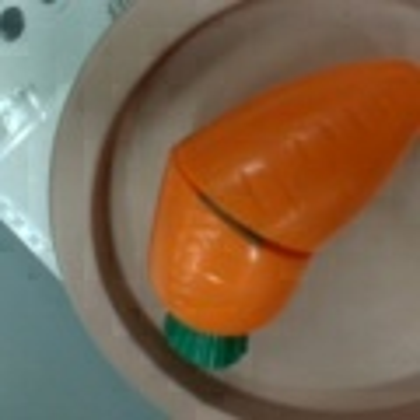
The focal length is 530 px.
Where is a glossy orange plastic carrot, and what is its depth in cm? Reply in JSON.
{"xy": [246, 201], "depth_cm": 9.2}
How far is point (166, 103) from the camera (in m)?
0.124
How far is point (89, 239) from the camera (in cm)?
13.0
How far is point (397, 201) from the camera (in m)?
0.128
